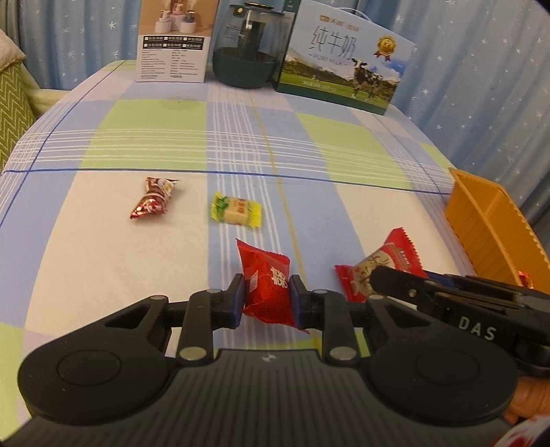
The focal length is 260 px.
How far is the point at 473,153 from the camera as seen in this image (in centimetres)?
79.4

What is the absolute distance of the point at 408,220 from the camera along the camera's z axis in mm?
295

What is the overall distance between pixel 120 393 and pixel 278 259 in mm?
128

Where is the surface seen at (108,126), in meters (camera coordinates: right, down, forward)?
(-0.213, -0.121, 0.279)

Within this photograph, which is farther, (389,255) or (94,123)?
(94,123)

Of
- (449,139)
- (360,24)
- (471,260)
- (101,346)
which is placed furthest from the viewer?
(449,139)

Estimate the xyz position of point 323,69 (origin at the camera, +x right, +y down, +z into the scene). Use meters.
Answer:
(0.109, -0.293, 0.443)

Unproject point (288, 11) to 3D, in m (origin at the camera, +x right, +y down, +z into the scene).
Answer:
(0.040, -0.406, 0.384)

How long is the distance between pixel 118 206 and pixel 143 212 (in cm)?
3.3

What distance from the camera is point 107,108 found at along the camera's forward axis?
1.012 feet

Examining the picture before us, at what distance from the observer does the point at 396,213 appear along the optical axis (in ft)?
0.969

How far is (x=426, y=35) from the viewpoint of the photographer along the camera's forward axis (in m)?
0.508

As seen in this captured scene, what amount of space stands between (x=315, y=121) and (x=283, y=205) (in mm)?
222

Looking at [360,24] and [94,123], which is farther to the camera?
[360,24]

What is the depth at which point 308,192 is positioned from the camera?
0.280 m

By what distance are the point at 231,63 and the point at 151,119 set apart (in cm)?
19.8

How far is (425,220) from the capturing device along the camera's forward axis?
0.306 metres

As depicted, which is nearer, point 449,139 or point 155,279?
point 155,279

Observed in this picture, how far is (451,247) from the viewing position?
0.928ft

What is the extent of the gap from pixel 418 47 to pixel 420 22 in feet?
0.282

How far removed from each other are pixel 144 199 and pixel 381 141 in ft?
1.337

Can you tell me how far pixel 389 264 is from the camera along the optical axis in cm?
17.3

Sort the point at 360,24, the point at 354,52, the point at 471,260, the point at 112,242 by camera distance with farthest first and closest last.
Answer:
the point at 354,52
the point at 360,24
the point at 471,260
the point at 112,242
